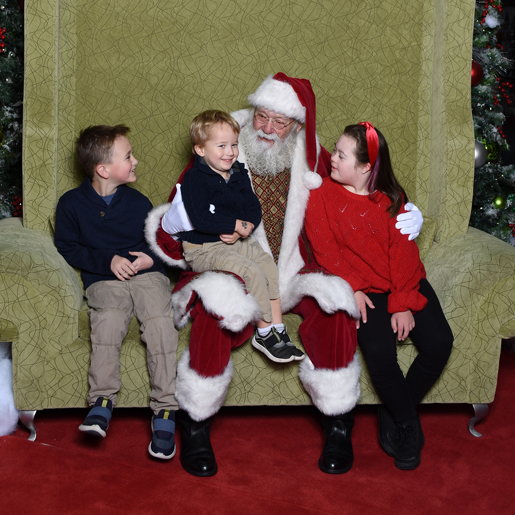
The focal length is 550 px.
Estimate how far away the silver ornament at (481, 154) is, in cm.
311.9
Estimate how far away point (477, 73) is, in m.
3.152
